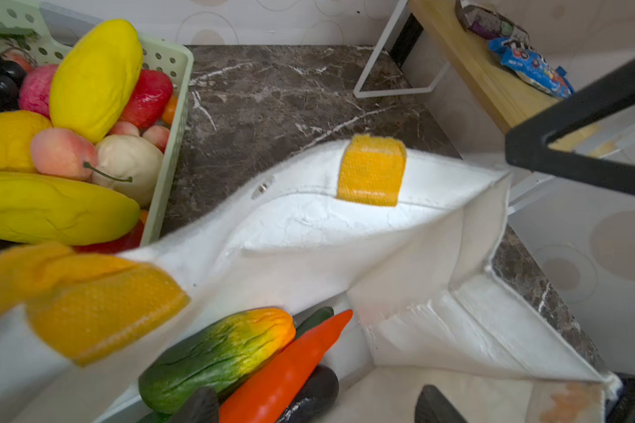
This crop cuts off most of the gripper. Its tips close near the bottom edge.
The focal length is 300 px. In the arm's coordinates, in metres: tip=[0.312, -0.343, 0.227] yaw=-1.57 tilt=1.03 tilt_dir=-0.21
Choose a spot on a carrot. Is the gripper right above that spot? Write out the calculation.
Carrot: pixel (270, 395)
Spot straight below the gripper: (247, 416)
Offset right in the picture: about 0.016 m
Offset up in the picture: about 0.013 m
Picture right, in the arm's axes = (cos(yaw), sin(yaw)) = (cos(-1.57), sin(-1.57)) = (0.001, -1.000)
Picture up, in the arm's axes = (-sin(yaw), cos(yaw)) = (1.000, 0.001)
Move = offset right * picture right + offset up * picture up = 0.016 * (0.001, -1.000) + 0.013 * (1.000, 0.001) = (0.013, -0.016) m
Target = tip + move = (0.312, -0.343) + (0.013, -0.016) = (0.325, -0.359) m
Length of the move = sqrt(0.013^2 + (-0.016)^2) = 0.021 m
Lined up (within 0.02 m)? 0.021 >= 0.02, so no
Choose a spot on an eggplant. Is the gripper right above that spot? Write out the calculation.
Eggplant: pixel (319, 388)
Spot straight below the gripper: (247, 416)
Offset right in the picture: about 0.067 m
Offset up in the picture: about 0.021 m
Picture right, in the arm's axes = (cos(yaw), sin(yaw)) = (cos(-1.57), sin(-1.57)) = (0.001, -1.000)
Picture up, in the arm's axes = (-sin(yaw), cos(yaw)) = (1.000, 0.001)
Move = offset right * picture right + offset up * picture up = 0.067 * (0.001, -1.000) + 0.021 * (1.000, 0.001) = (0.021, -0.067) m
Target = tip + move = (0.312, -0.343) + (0.021, -0.067) = (0.333, -0.410) m
Length of the move = sqrt(0.021^2 + (-0.067)^2) = 0.070 m
Lined up (within 0.02 m)? 0.070 >= 0.02, so no
